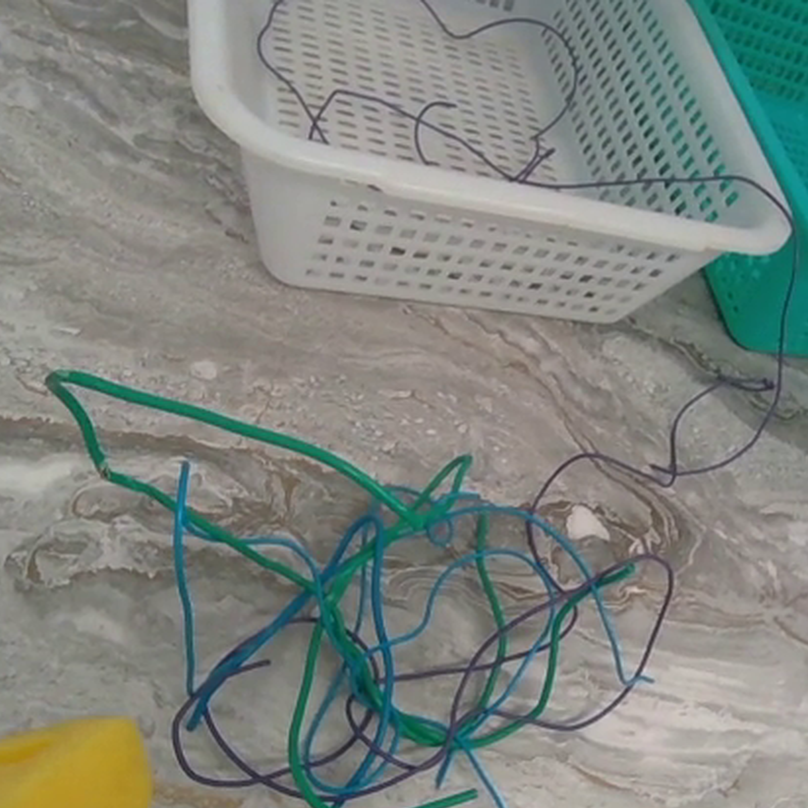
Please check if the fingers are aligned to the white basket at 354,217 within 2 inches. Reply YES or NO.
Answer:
NO
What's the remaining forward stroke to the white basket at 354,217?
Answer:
24.5 centimeters
